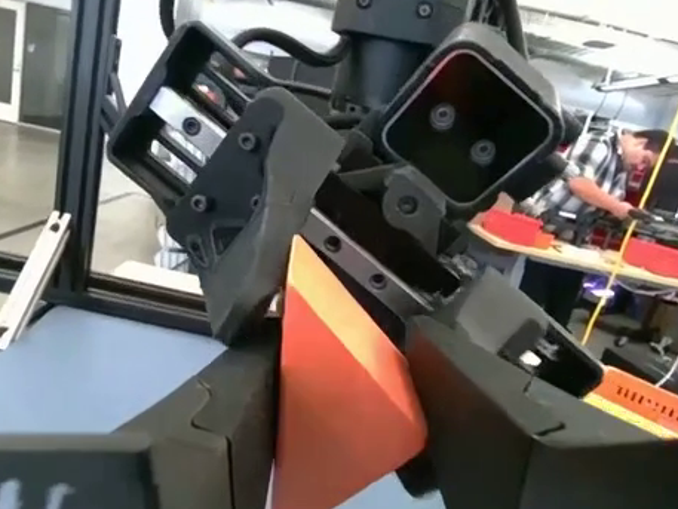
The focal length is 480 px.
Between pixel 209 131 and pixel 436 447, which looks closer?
pixel 436 447

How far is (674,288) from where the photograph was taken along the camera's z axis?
7.412 ft

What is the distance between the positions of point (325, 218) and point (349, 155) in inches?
0.94

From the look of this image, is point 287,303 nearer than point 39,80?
Yes

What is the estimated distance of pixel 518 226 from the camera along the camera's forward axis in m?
2.38

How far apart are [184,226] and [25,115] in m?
5.21

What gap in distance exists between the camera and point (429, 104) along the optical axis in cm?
16.4

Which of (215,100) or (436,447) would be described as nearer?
(436,447)

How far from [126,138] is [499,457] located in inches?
5.41

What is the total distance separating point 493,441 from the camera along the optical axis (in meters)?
0.07

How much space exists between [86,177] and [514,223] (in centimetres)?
220.2

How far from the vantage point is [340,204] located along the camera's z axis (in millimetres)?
160

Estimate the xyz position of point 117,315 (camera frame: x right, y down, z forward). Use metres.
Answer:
(-0.238, 0.065, 0.497)

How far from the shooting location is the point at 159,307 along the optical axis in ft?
1.67

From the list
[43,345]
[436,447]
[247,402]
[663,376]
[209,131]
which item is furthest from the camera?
[663,376]

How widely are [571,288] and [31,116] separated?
15.357ft

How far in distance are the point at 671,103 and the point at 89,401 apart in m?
5.42

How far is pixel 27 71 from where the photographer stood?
418.4 cm

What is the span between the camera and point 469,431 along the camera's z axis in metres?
0.08

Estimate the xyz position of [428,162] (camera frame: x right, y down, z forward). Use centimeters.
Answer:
(3.0, -3.2, 16.9)

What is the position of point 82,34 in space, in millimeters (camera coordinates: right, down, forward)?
(-238, -204, 424)

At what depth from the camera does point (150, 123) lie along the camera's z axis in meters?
0.15

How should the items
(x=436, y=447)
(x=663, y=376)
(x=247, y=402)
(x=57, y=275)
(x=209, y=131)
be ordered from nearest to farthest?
(x=247, y=402)
(x=436, y=447)
(x=209, y=131)
(x=57, y=275)
(x=663, y=376)
